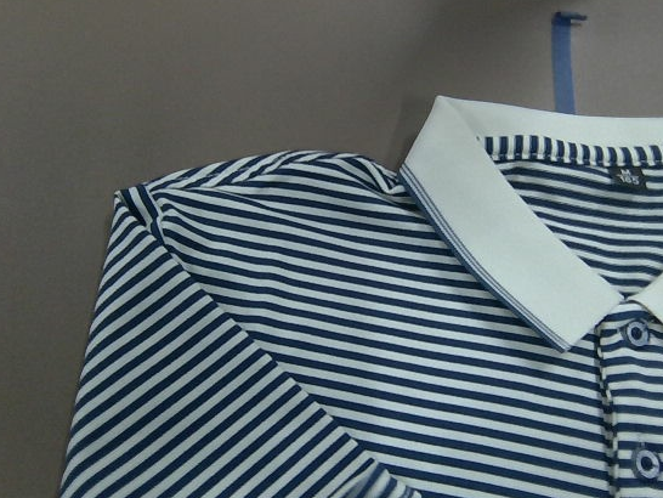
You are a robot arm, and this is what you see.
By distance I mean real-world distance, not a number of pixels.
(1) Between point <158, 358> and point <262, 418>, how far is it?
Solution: 44mm
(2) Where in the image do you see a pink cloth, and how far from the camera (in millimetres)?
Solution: no pink cloth in this image
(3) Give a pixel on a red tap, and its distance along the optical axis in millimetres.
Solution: not in the image
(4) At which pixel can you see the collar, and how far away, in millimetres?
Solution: <521, 247>, 230mm
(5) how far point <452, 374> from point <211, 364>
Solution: 90mm
